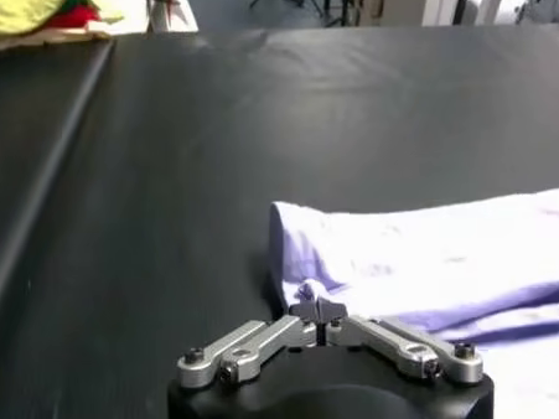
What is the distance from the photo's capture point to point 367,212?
312 millimetres

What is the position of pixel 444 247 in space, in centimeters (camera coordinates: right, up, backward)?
(11.1, -2.5, -26.9)

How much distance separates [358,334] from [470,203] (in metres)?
0.171

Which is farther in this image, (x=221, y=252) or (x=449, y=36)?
(x=449, y=36)

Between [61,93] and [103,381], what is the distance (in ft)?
1.134

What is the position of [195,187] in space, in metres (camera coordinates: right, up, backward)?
(-0.068, 0.018, -0.335)

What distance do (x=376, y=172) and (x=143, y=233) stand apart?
0.194 m

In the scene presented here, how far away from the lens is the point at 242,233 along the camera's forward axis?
297 mm

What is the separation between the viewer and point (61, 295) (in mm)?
261

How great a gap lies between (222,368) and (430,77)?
0.439 meters

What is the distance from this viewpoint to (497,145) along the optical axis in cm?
37.9

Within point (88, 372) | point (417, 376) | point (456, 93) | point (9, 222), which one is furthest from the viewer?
point (456, 93)

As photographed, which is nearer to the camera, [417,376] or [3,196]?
[417,376]

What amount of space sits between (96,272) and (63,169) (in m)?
0.126

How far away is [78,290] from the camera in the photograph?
264 mm

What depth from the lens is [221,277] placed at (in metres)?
0.269

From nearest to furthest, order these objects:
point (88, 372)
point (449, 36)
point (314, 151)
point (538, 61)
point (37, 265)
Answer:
point (88, 372), point (37, 265), point (314, 151), point (538, 61), point (449, 36)

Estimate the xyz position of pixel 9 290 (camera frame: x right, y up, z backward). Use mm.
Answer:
(-170, -51, -264)

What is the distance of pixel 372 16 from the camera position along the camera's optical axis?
1685 millimetres

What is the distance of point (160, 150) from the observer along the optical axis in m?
0.373

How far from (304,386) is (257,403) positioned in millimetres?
19

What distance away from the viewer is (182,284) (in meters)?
0.266

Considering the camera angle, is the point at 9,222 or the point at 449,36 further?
the point at 449,36
